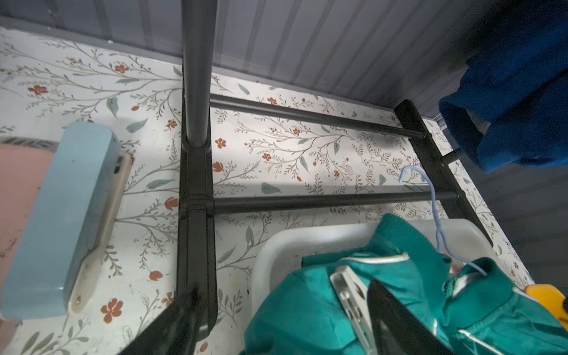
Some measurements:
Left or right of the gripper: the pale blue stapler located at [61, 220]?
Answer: Left
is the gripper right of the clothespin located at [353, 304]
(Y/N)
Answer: N
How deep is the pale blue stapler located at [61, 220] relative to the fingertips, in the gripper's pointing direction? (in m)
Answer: 0.061 meters
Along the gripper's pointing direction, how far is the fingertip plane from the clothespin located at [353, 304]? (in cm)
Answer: 1.4 centimeters
